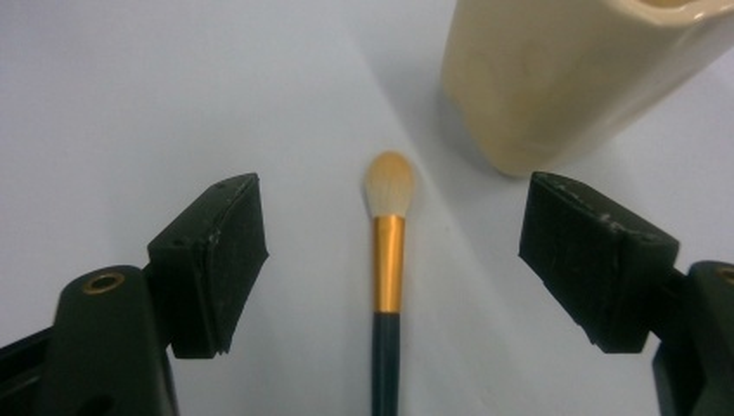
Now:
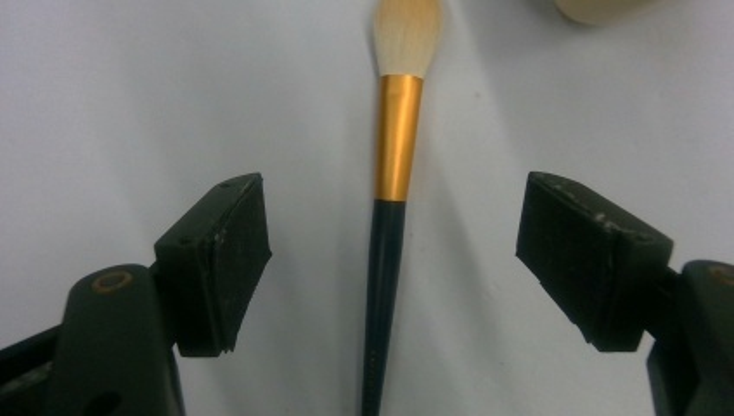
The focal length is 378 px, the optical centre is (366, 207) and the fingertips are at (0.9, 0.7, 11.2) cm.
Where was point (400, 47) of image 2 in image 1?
[386, 197]
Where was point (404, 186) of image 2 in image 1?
[397, 299]
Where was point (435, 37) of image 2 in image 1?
[410, 189]
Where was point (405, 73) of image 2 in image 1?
[391, 214]
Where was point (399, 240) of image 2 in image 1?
[396, 347]
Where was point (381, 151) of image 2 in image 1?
[377, 274]
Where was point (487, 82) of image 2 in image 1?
[453, 219]
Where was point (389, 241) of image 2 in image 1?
[388, 350]
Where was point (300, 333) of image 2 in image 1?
out of view
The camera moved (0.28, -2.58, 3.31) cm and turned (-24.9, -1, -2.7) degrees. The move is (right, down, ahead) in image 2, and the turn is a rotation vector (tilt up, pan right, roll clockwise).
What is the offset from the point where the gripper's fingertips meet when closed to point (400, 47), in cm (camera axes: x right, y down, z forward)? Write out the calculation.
Match in image 1: (386, 197)
Lens distortion: small
Corrected for the turn = (386, 197) rotated by (24.9, 1, 2.7) degrees = (400, 20)
Disparity in y = 20 − 47 = -27 px
Pixels from centre = 20 − 207 = -187 px
Depth = (focal length × move down − pixels from centre × move ahead) ÷ disparity = (378 × (-2.58) − (-187) × 3.31) ÷ (-27) = (-975.24 − (-618.97)) ÷ (-27) = -356.27 ÷ (-27) = 13.2 cm
Right of the camera = (x − centre x) × depth ÷ focal length = (400 − 366) × 13.2 ÷ 378 = 1.2 cm
Down from the camera = (y − centre y) × depth ÷ focal length = (47 − 207) × 13.2 ÷ 378 = -5.6 cm
From the fingertips = (right, down, depth) − fingertips = (1.2, -5.6, 13.2) − (0.9, 0.7, 11.2) = (0.3, -6.3, 2.0) cm
Would closing now pinch that exact spot? no
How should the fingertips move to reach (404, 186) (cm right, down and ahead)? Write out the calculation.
Match in image 1: (397, 299)
Lens distortion: small
Corrected for the turn = (397, 299) rotated by (24.9, 1, 2.7) degrees = (403, 134)
Disparity in y = 134 − 186 = -52 px
Pixels from centre = 134 − 207 = -73 px
Depth = (focal length × move down − pixels from centre × move ahead) ÷ disparity = (378 × (-2.58) − (-73) × 3.31) ÷ (-52) = (-975.24 − (-241.63)) ÷ (-52) = -733.61 ÷ (-52) = 14.1 cm
Right of the camera = (x − centre x) × depth ÷ focal length = (404 − 366) × 14.1 ÷ 378 = 1.4 cm
Down from the camera = (y − centre y) × depth ÷ focal length = (186 − 207) × 14.1 ÷ 378 = -0.8 cm
From the fingertips = (right, down, depth) − fingertips = (1.4, -0.8, 14.1) − (0.9, 0.7, 11.2) = (0.5, -1.5, 2.9) cm
Would closing now pinch that exact spot? no
